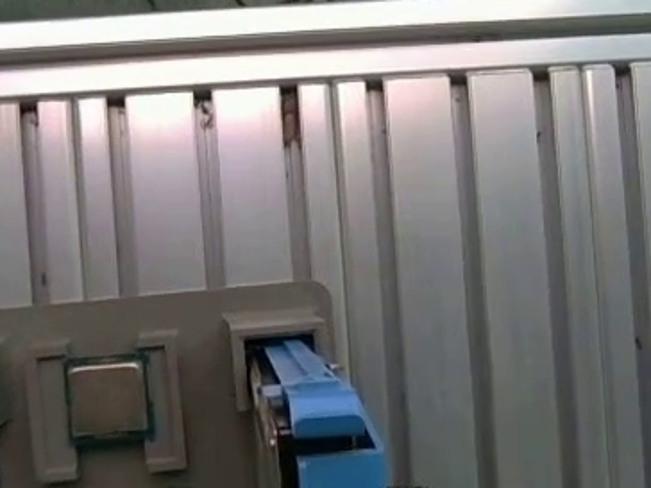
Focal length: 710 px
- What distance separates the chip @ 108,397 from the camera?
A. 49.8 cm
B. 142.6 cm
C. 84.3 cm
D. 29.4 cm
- D
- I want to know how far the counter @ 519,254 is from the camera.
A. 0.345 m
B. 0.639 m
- A
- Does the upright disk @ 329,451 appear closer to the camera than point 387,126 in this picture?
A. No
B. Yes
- B
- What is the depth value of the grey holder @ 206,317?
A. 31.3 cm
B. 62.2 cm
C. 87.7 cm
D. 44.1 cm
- A
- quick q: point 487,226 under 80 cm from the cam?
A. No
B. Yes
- B
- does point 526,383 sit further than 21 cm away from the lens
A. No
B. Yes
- B
